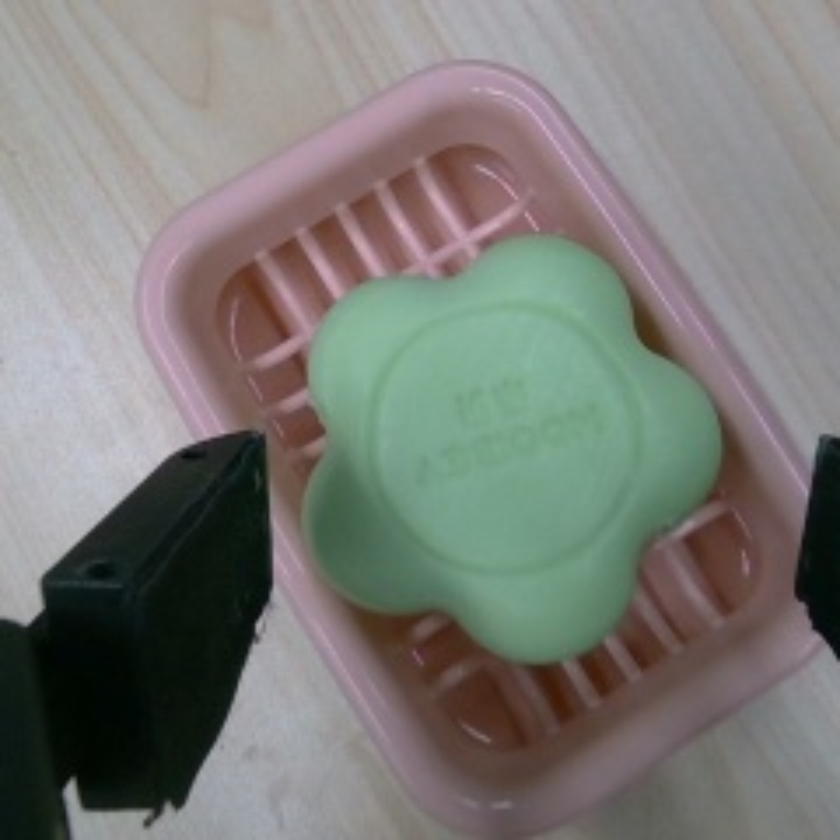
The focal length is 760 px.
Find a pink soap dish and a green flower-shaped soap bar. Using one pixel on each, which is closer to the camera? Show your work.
Pink soap dish: pixel (453, 166), depth: about 14.6 cm
Green flower-shaped soap bar: pixel (519, 453), depth: about 10.9 cm
Depths: 10.9 < 14.6
Closer: green flower-shaped soap bar
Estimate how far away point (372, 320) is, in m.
0.113
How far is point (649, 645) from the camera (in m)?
0.139
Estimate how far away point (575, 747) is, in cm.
12.6
